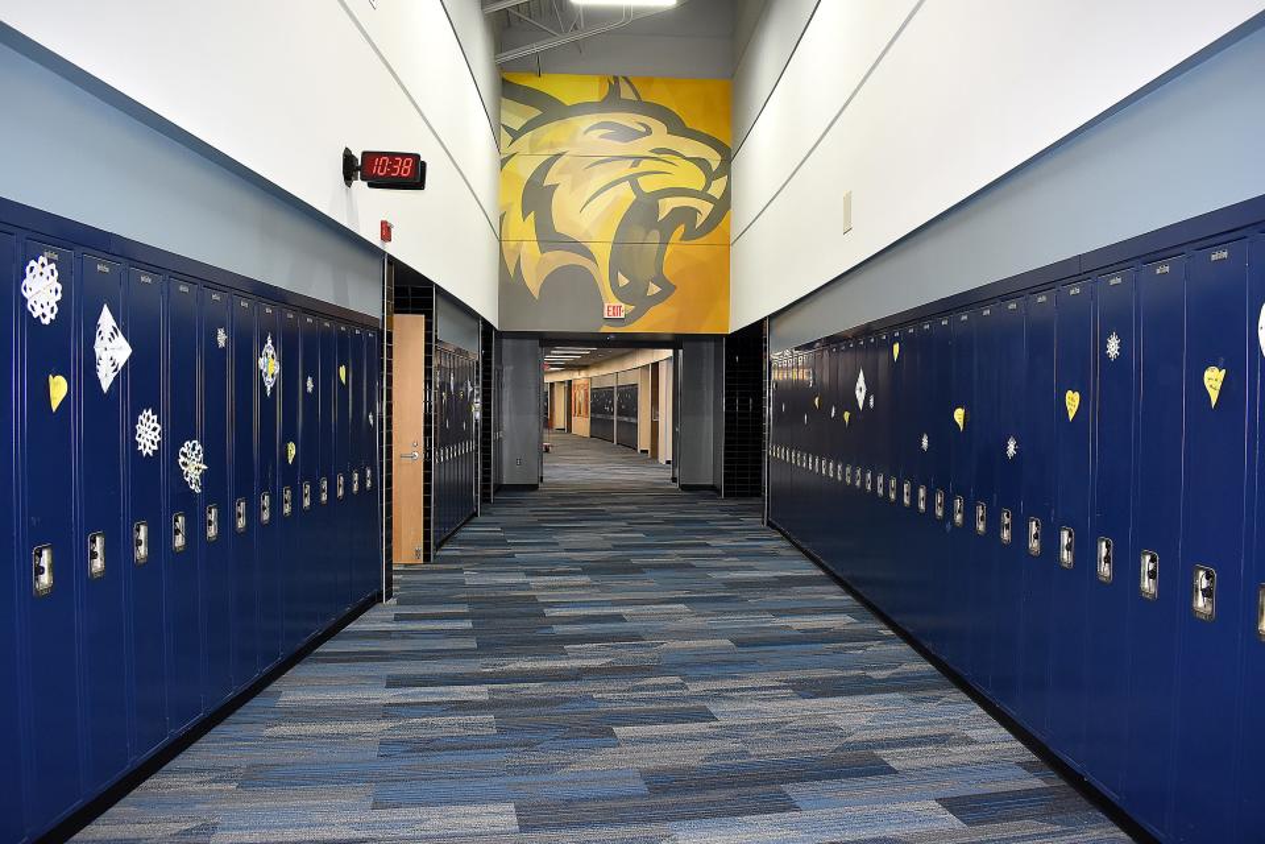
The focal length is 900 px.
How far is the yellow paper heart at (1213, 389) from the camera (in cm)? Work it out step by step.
Opposite edges: (1221, 367), (1212, 407)
Physical span ≈ 11.6 cm
Apparent span = √((1221 - 1212)² + (407 - 367)²) = 41 px
Distance from the camera = focal length × physical span / apparent span = 900 × 11.6 / 41 = 254.6 cm
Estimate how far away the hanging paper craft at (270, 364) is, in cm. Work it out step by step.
Opposite edges: (266, 337), (271, 391)
Physical span ≈ 25.5 cm
Apparent span = √((271 - 266)² + (391 - 337)²) = 54 px
Distance from the camera = focal length × physical span / apparent span = 900 × 25.5 / 54 = 425.0 cm
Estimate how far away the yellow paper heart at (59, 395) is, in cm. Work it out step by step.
Opposite edges: (56, 374), (56, 411)
Physical span ≈ 11.0 cm
Apparent span = 411 - 374 = 37 px
Distance from the camera = focal length × physical span / apparent span = 900 × 11.0 / 37 = 267.6 cm
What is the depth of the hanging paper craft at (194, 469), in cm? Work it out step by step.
Opposite edges: (187, 440), (198, 493)
Physical span ≈ 21.1 cm
Apparent span = √((198 - 187)² + (493 - 440)²) = 54 px
Distance from the camera = focal length × physical span / apparent span = 900 × 21.1 / 54 = 351.7 cm
